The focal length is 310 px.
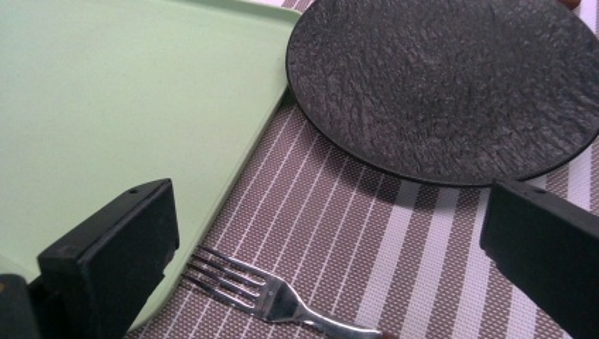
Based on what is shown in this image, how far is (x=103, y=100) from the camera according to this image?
243mm

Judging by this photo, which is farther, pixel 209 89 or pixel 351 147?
pixel 209 89

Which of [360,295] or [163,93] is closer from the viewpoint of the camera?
[360,295]

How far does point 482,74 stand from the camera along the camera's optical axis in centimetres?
21.6

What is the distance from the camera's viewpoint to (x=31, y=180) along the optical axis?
212 millimetres

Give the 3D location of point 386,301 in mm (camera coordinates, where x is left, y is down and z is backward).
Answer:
(-45, 68, -157)

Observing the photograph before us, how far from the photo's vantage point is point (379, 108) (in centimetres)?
20.3

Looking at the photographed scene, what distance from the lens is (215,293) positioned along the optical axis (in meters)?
0.164

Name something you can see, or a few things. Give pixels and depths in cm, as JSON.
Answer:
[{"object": "plate", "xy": [451, 91], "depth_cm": 21.1}, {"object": "fork", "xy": [273, 297], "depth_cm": 16.1}, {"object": "tray", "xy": [106, 106], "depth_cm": 24.0}, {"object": "placemat", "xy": [366, 233], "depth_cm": 17.6}]

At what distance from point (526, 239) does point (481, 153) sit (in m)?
0.120

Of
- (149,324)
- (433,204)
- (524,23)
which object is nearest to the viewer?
(149,324)

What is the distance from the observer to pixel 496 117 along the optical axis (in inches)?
7.70

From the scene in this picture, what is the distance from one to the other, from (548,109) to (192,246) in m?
0.232

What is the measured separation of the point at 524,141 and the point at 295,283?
15.8 cm

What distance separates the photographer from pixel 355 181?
19.3 centimetres

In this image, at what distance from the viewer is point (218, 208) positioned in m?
0.183

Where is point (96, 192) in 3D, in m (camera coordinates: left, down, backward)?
(0.134, 0.016, -0.202)
